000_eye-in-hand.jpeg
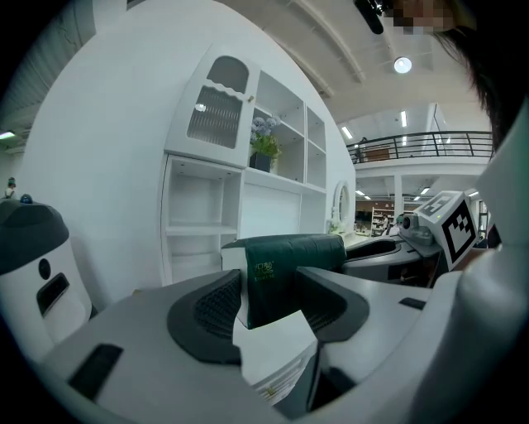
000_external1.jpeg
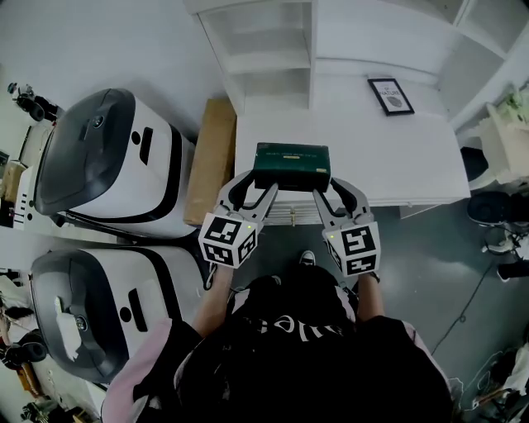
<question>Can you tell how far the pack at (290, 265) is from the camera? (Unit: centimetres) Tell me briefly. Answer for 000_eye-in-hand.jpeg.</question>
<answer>The pack at (290, 265) sits 9.7 cm from the camera.</answer>
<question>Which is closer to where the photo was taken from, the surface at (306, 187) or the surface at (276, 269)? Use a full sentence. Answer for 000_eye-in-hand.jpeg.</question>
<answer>In the depth comparison of the surface at (306, 187) and the surface at (276, 269), the closer one is the surface at (276, 269).</answer>
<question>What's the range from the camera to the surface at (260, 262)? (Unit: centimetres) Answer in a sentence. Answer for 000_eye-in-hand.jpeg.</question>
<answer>The distance between the camera and the surface at (260, 262) comes out to 8.9 cm.</answer>
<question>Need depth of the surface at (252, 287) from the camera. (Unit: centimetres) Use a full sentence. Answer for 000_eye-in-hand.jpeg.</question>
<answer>Seen from the camera, the surface at (252, 287) lies at a depth of 8.5 cm.</answer>
